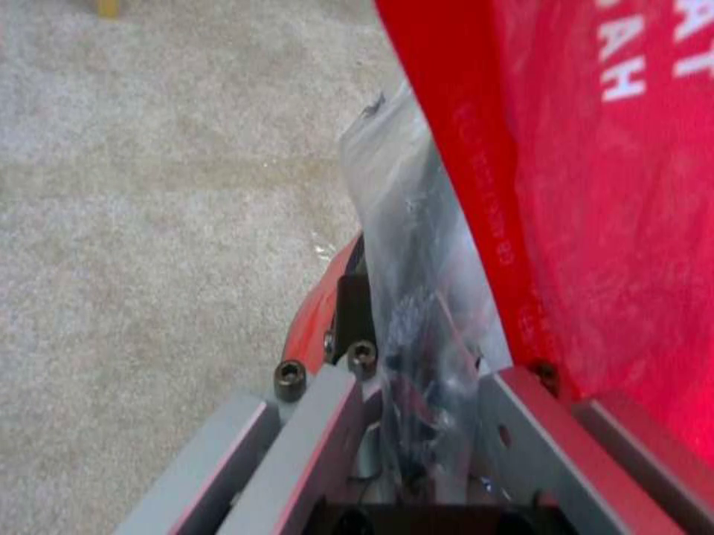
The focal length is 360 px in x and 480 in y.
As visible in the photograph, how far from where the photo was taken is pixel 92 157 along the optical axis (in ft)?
1.499

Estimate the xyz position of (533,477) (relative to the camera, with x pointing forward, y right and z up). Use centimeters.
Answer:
(7.7, 3.8, -3.4)

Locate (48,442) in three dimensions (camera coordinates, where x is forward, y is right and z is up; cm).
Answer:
(31.6, -27.2, -11.6)

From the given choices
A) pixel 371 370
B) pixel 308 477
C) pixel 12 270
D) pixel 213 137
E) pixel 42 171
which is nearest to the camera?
pixel 308 477

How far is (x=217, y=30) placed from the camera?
2.133 feet

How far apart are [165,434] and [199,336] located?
3.32 inches

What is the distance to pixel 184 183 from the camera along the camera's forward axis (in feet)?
1.605

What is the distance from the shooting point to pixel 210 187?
50.0 cm

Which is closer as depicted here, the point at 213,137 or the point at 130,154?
the point at 130,154

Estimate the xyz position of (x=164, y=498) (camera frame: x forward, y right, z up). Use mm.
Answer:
(62, -33, -30)

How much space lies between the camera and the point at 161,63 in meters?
0.565

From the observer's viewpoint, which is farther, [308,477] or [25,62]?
[25,62]

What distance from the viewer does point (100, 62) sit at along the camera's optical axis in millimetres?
522

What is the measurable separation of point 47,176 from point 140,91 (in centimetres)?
16.0

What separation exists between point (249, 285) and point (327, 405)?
15.62 inches

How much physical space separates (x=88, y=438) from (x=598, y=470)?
401mm

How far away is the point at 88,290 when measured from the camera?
38.7 centimetres

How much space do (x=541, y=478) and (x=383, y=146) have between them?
0.087 meters

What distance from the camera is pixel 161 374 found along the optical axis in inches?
14.71

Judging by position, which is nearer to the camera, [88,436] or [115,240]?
[88,436]

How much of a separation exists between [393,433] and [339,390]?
24mm

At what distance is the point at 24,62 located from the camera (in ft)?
1.555

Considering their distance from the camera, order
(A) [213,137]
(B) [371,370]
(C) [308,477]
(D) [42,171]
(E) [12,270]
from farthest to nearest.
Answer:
(A) [213,137]
(D) [42,171]
(E) [12,270]
(B) [371,370]
(C) [308,477]
